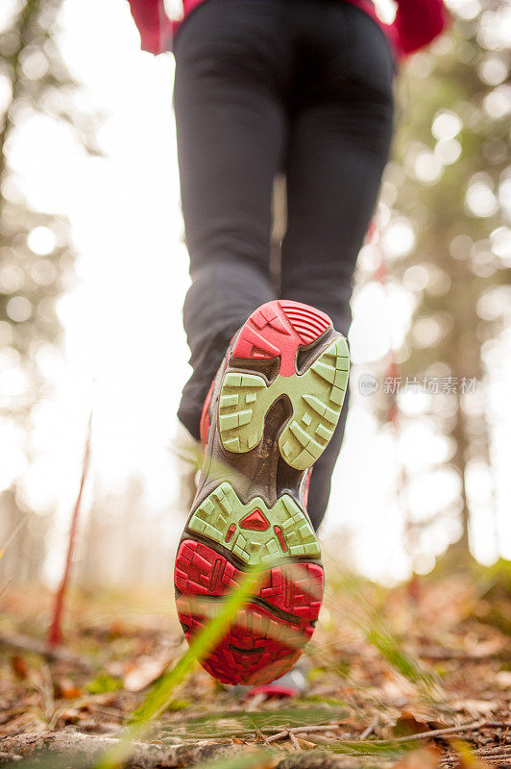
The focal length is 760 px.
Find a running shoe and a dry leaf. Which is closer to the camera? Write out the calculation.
Running shoe: at (261, 490), depth ≈ 45.6 cm
Dry leaf: at (144, 672), depth ≈ 67.6 cm
Comparison: 45.6 < 67.6
Answer: running shoe
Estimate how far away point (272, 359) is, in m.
0.461
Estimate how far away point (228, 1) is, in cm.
56.4
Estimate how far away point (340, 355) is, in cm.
47.3
